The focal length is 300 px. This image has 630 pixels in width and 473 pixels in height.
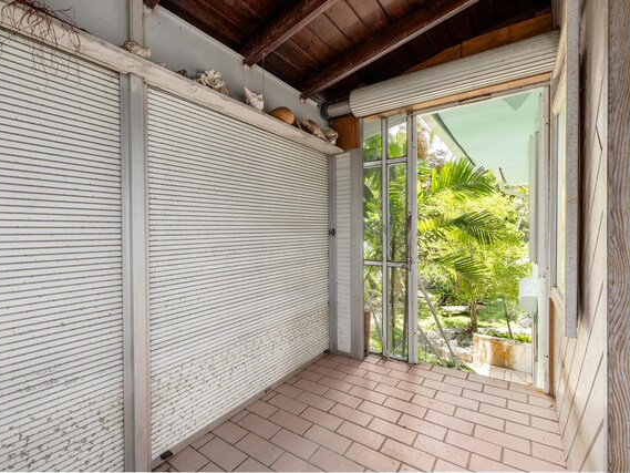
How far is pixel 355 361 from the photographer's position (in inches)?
133

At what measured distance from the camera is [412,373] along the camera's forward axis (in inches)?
121

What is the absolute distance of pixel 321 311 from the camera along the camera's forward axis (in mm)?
3471

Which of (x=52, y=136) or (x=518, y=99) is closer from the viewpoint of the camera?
(x=52, y=136)

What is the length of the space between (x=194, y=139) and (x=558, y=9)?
9.39 ft

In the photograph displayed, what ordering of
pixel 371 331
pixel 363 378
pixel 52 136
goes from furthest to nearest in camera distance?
pixel 371 331 > pixel 363 378 > pixel 52 136

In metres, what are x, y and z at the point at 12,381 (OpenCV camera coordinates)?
(-1.35, 0.65, 1.28)

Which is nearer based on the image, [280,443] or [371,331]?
[280,443]

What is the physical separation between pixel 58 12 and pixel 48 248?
3.72 feet

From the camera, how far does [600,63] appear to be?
3.96ft

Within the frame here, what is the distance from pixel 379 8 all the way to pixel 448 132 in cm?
182

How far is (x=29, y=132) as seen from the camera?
4.33 feet

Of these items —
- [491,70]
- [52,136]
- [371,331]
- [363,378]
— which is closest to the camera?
[52,136]

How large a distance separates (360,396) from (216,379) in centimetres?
126

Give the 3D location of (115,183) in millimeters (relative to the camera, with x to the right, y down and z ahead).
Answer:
(-1120, -298, 1640)

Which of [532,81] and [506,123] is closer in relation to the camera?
[532,81]

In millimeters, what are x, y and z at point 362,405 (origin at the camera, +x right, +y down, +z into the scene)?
(387, 1398, 2504)

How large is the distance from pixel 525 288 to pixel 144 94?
13.3 feet

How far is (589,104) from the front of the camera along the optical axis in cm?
145

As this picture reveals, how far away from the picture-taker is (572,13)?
4.64 ft

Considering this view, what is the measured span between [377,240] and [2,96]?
3.06m

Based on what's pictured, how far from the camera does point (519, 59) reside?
2409 millimetres

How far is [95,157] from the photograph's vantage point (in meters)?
1.56
